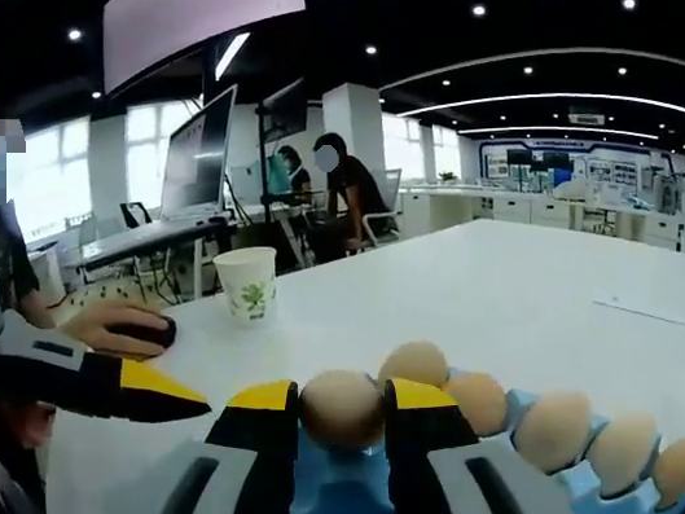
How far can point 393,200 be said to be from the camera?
2080 mm

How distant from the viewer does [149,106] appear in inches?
118.80

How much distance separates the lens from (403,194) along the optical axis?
3207 mm

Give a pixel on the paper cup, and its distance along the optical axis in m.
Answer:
[245,286], 0.271 m

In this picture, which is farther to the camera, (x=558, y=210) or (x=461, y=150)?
(x=461, y=150)

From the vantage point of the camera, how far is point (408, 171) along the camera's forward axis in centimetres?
556.6

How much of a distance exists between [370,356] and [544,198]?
251.0 centimetres

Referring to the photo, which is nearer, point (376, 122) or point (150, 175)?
point (150, 175)

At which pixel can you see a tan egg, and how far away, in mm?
(339, 405), 91 mm

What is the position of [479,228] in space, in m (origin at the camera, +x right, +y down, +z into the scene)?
(0.416, -0.086, 0.754)

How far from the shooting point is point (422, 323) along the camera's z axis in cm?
28.3

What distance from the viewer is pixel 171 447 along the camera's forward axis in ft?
0.41

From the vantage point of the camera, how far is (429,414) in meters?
0.07

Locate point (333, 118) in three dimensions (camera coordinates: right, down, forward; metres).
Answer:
(-0.147, -2.289, 4.114)

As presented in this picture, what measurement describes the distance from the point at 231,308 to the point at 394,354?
204 millimetres

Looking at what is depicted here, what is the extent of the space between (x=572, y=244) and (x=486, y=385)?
2.175 ft

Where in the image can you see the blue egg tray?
(364, 510)

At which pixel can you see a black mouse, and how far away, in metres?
(153, 337), 0.233 metres

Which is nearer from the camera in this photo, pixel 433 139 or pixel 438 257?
pixel 438 257

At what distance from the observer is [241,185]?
3.90m

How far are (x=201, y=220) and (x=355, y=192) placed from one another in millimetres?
1578
